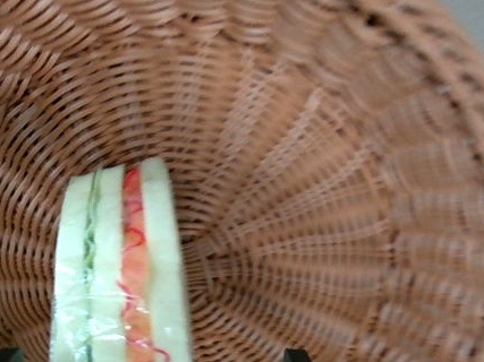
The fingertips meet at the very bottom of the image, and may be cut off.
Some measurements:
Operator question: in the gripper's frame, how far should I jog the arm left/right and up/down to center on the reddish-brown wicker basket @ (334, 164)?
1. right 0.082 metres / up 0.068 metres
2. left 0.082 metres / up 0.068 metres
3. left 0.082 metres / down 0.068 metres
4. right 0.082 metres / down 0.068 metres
1.

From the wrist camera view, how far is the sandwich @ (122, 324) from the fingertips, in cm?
1.9 centimetres

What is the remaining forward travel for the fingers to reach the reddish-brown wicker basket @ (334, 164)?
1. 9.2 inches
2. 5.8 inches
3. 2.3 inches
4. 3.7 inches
3.

